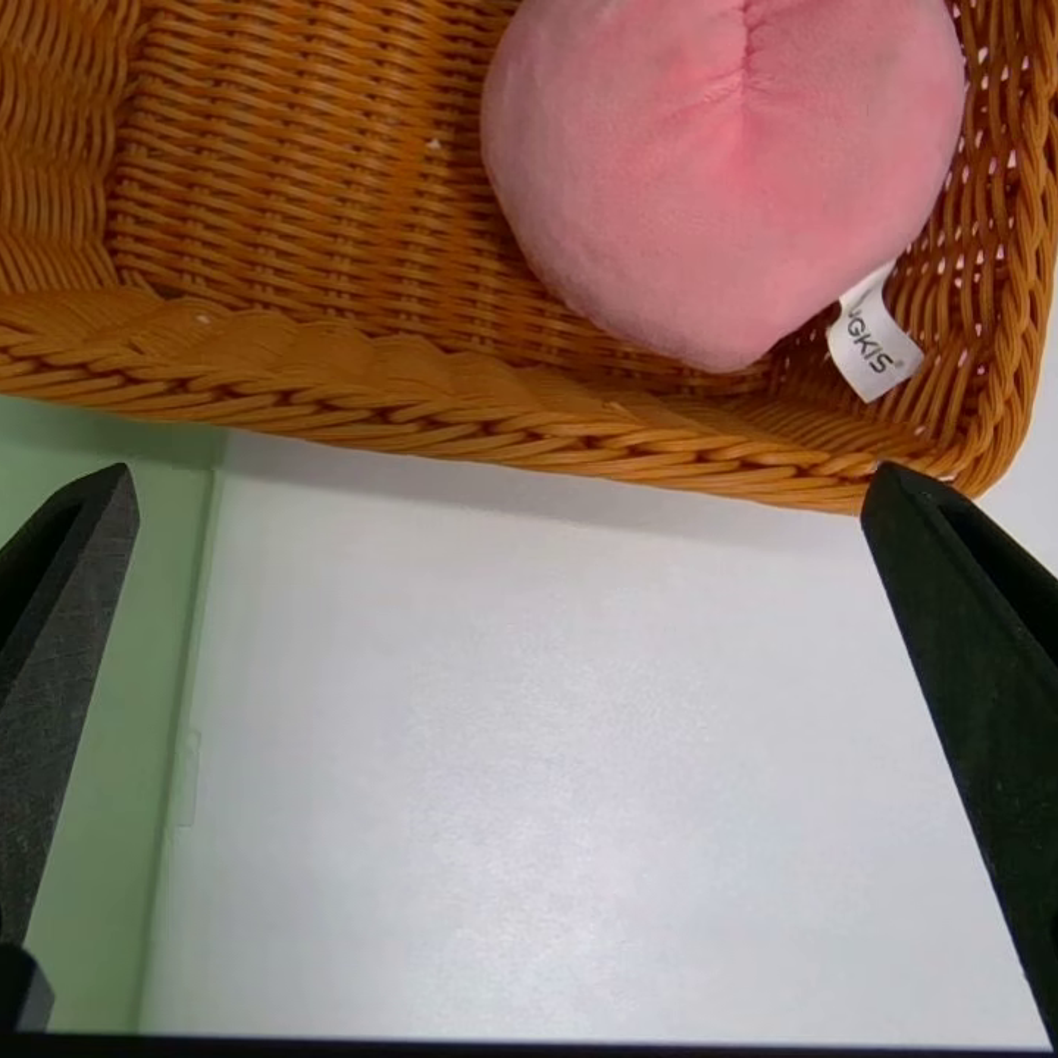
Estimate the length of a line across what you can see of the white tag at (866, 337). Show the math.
Actual size: about 1.9 cm
Edge pixels: (829, 351), (898, 326)
Size in the image = sqrt((898 - 829)^2 + (351 - 326)^2) = 73 px
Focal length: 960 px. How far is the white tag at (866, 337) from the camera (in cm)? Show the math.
Depth = focal length * actual size / size in the image = 960 * 1.9 / 73 = 25.0 cm
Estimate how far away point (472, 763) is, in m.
0.318
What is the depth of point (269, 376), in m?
0.227
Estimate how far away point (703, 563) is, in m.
0.326
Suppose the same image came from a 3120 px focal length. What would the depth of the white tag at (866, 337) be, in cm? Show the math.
Depth = focal length * actual size / size in the image = 3120 * 1.9 / 73 = 81.2 cm
